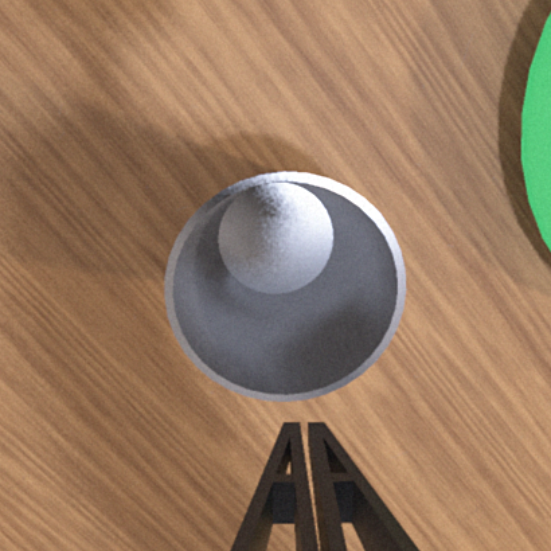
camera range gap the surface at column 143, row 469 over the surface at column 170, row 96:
0.058 m
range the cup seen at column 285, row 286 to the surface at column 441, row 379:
0.099 m
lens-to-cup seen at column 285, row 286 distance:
0.313 m
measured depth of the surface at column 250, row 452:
0.345 m
